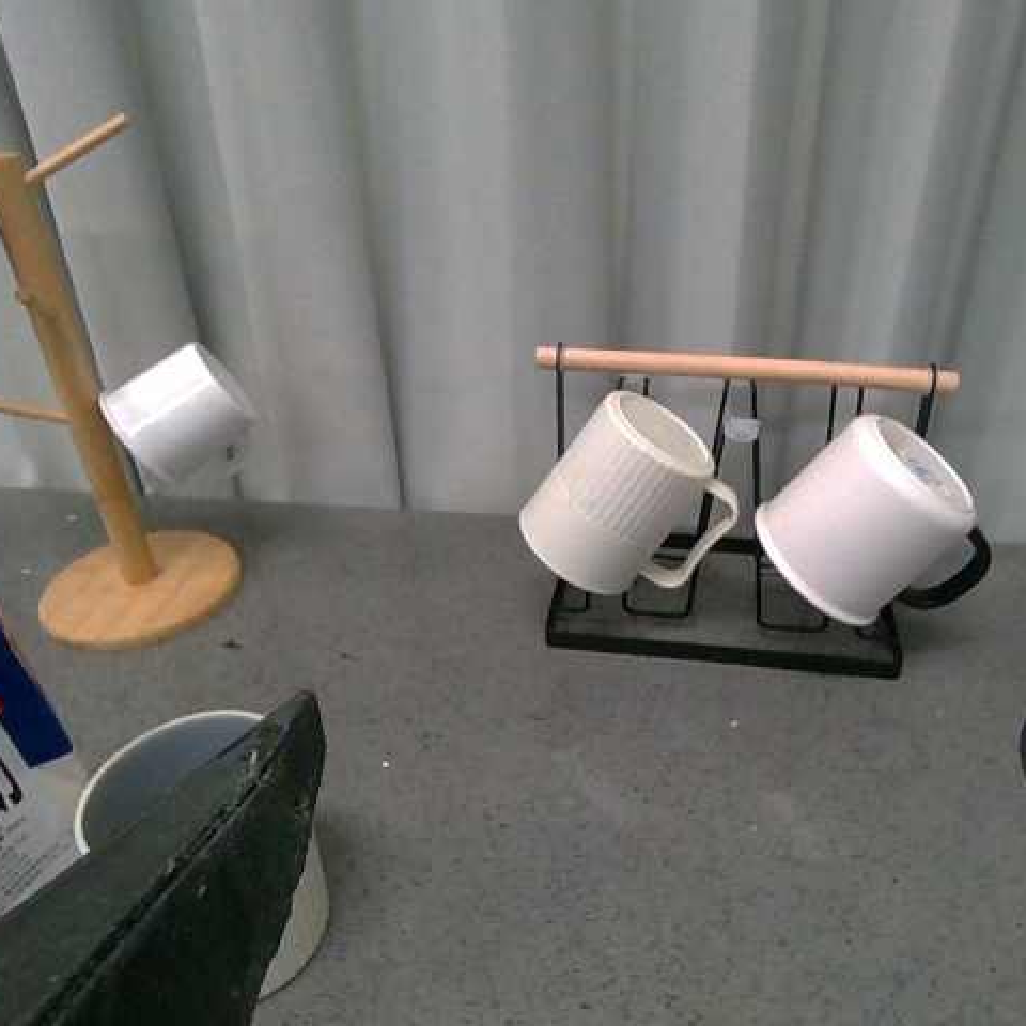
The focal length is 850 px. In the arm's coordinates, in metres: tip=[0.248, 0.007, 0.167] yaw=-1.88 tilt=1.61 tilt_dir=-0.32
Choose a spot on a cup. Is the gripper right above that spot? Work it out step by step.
Cup: pixel (635, 471)
Spot straight below the gripper: below the image
Error right in the image ≈ 0.015 m
Error up in the image ≈ 0.344 m
Image right, in the arm's axes = (cos(yaw), sin(yaw)) = (cos(-1.88), sin(-1.88)) = (-0.304, -0.953)
Image up, in the arm's axes = (-sin(yaw), cos(yaw)) = (0.953, -0.304)
Move = error right × image right + error up × image up = 0.015 × (-0.304, -0.953) + 0.344 × (0.953, -0.304) = (0.323, -0.119) m
Target = tip + move = (0.248, 0.007) + (0.323, -0.119) = (0.571, -0.112) m
Length of the move = √(0.323² + (-0.119)²) = 0.344 m
Lined up (within 0.02 m)? 0.344 ≥ 0.02, so no
